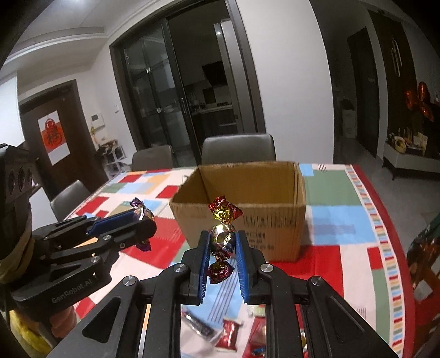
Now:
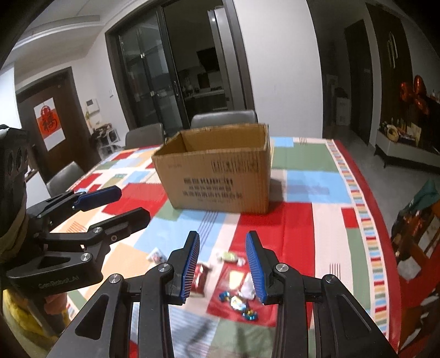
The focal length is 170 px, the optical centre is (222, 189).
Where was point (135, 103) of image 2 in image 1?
[141, 119]
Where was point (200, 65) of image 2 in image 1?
[205, 80]
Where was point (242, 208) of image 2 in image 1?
[271, 257]
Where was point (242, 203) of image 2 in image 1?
[272, 253]
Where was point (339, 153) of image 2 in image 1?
[359, 181]
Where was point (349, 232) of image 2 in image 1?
[374, 273]
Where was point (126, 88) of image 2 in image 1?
[132, 104]
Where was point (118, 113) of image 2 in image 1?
[124, 129]
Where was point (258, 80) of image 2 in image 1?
[268, 97]
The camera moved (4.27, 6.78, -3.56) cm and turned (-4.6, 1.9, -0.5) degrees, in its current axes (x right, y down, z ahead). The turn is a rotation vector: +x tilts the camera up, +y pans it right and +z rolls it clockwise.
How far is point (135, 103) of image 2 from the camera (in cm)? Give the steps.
Match in image 1: (141, 119)
Lens distortion: too large to triangulate
Depth ≈ 170.4 cm
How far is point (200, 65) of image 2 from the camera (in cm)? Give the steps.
Match in image 1: (205, 80)
Lens distortion: too large to triangulate
Depth ≈ 294.1 cm
